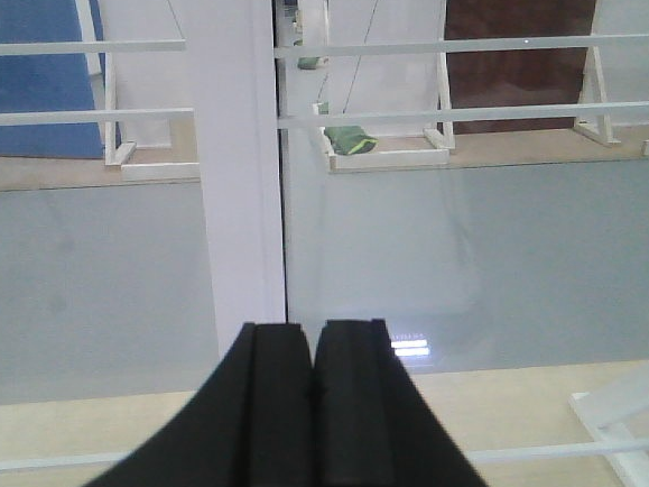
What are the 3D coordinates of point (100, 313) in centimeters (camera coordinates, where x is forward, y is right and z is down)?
(62.5, -25.3, 7.9)

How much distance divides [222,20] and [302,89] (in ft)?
0.299

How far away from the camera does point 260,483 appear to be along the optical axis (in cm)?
7.6

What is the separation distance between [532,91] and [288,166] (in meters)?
0.249

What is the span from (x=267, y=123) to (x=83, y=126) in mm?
182

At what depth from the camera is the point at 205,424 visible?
0.085 metres

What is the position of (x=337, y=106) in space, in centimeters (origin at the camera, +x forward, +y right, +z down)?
(51.9, 1.3, -13.0)

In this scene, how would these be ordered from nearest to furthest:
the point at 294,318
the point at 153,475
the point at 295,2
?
the point at 153,475 → the point at 295,2 → the point at 294,318

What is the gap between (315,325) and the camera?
0.656 meters

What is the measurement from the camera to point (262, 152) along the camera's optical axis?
0.513 m

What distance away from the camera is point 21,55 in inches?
19.94

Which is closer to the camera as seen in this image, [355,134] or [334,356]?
[334,356]

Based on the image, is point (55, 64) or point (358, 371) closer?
point (358, 371)

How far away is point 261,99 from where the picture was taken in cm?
49.1

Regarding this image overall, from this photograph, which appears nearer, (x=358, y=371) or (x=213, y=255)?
(x=358, y=371)

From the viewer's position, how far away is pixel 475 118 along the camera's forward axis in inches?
21.30

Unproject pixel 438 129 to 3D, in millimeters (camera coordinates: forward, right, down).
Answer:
(544, 112, -112)

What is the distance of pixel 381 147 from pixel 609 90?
231 mm

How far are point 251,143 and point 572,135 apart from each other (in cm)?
32.2

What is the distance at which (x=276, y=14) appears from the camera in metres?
0.470

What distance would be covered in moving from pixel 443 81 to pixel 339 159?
0.123 metres

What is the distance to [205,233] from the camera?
57.2 cm

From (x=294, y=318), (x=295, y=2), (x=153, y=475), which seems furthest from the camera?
(x=294, y=318)
